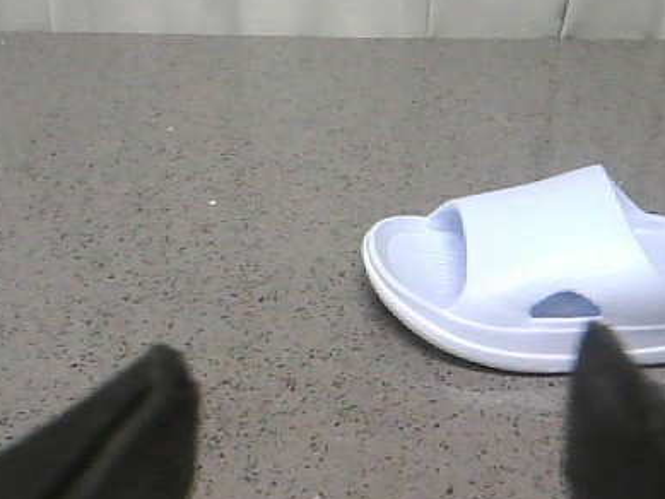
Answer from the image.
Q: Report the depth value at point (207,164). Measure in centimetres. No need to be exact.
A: Looks like 54 centimetres.
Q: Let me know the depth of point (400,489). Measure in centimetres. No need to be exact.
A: About 32 centimetres from the camera.
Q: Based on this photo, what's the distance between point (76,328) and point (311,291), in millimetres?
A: That's roughly 111 millimetres.
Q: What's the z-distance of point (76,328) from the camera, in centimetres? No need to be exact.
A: Depth: 40 centimetres.
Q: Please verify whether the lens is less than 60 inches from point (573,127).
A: Yes.
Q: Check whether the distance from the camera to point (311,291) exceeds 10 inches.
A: Yes.
